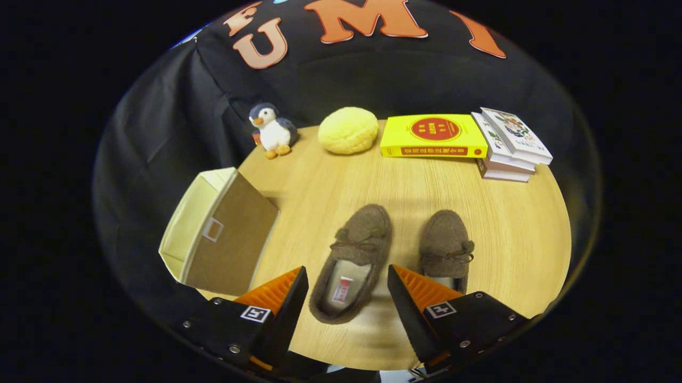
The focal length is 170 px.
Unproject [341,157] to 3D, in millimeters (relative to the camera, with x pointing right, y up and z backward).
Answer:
(-14, 135, -482)

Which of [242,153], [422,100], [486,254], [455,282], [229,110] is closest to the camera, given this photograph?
[455,282]

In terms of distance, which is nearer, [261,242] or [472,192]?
[472,192]

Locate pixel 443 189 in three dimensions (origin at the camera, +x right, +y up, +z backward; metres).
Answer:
(0.204, 0.023, -0.330)

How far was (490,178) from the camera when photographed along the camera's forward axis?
0.304 metres

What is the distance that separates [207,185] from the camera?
357 millimetres

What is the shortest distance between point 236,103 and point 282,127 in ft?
1.973

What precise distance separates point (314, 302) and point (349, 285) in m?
0.058

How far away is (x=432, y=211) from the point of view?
30.6 cm

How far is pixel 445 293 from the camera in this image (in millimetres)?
83

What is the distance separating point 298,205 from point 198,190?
28.1 centimetres

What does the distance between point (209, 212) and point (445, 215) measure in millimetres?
378

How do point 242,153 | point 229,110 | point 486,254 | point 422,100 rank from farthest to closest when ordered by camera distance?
point 242,153 > point 229,110 > point 422,100 > point 486,254

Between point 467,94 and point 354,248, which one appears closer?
point 354,248

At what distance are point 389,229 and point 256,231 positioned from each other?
0.271 m

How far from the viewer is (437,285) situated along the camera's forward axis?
0.319 ft

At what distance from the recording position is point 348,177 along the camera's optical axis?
1.389 feet

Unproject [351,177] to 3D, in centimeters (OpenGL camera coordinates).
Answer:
(1.3, 5.8, -42.0)

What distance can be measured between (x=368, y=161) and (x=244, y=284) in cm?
45.4

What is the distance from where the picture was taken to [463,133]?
0.340 metres

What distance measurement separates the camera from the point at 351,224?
0.265 meters

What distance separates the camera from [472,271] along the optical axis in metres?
0.211

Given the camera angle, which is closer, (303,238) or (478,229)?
(478,229)
